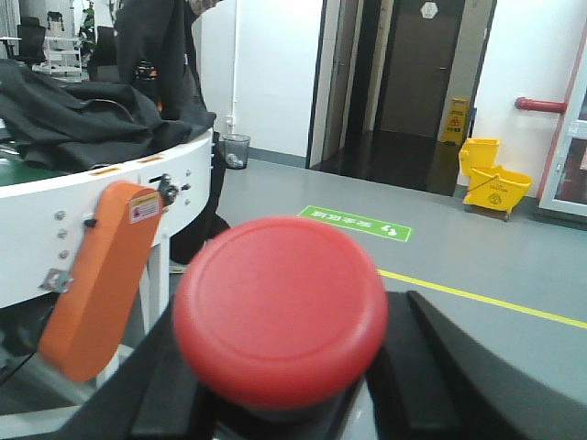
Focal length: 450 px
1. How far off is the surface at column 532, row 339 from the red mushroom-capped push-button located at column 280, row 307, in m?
2.298
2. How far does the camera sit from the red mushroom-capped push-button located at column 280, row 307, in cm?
7.6
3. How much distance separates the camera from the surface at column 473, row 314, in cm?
216.7
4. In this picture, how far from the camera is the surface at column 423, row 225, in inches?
126.7
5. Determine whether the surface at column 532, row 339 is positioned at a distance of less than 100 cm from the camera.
no
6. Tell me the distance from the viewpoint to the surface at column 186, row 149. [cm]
132.0
